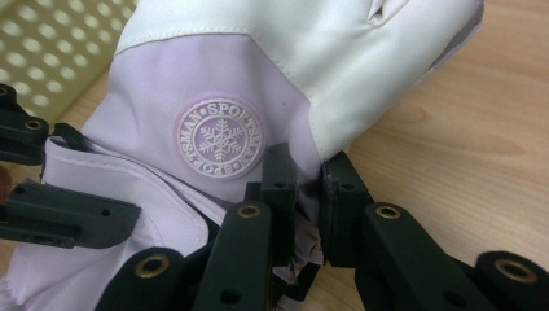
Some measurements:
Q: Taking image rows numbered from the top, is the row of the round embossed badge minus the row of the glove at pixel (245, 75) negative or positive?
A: positive
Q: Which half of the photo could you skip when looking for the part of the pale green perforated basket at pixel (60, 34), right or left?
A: right
